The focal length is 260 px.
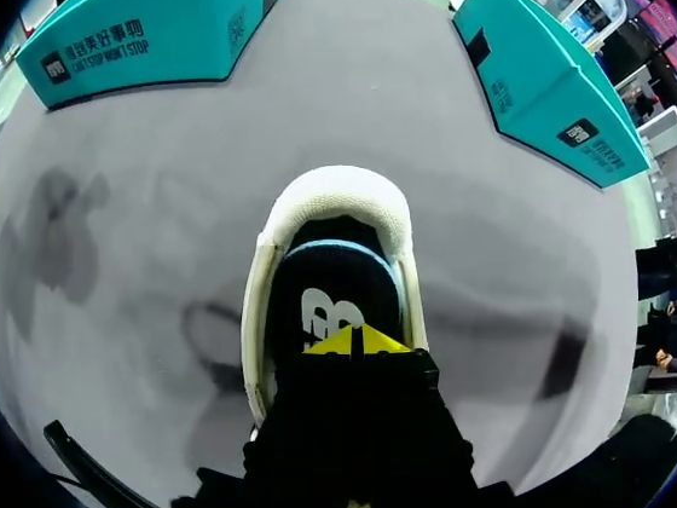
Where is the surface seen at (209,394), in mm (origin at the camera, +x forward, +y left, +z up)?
(155, 98, -108)

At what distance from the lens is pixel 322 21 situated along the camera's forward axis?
0.762 ft

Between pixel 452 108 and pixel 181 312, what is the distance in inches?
13.11

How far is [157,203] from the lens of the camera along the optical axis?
6.67 inches

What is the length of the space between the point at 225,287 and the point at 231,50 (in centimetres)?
21.5

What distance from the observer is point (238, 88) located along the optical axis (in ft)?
0.646

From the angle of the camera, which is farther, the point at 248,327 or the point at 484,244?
the point at 484,244

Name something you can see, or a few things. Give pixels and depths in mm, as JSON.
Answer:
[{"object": "insole", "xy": [327, 287], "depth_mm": 108}]

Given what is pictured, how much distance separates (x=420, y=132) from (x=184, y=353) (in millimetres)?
284

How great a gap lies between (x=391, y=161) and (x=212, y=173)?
0.499ft

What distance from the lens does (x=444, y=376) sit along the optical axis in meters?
0.187

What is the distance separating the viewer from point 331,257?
0.327ft

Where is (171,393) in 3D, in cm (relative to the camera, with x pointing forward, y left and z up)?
(14.8, 13.3, -11.2)

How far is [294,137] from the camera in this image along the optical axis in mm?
198

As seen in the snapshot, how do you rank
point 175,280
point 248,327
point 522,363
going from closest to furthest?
point 248,327
point 175,280
point 522,363

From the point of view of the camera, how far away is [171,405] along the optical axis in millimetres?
146

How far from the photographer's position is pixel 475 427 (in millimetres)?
183

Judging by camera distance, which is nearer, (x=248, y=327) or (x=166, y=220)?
(x=248, y=327)
